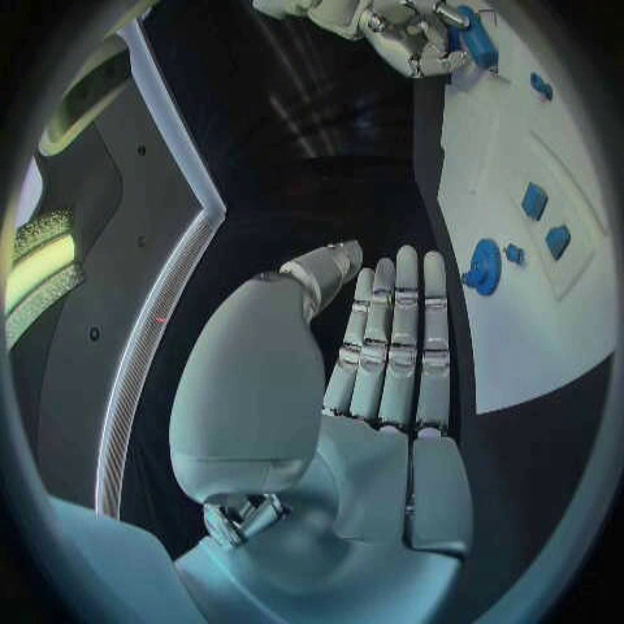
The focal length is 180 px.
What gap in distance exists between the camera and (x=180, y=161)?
109.7 centimetres

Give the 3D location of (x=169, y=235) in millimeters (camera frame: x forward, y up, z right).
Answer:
(1222, 543, -1287)

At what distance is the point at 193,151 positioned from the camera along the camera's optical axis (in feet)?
3.796

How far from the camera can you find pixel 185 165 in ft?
3.767

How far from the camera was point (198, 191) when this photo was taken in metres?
1.323

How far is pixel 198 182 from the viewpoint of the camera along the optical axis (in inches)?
51.05

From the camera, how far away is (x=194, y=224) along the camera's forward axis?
1.382m

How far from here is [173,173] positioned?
3.563 feet

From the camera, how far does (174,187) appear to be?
113.8cm

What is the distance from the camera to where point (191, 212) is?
1331 millimetres
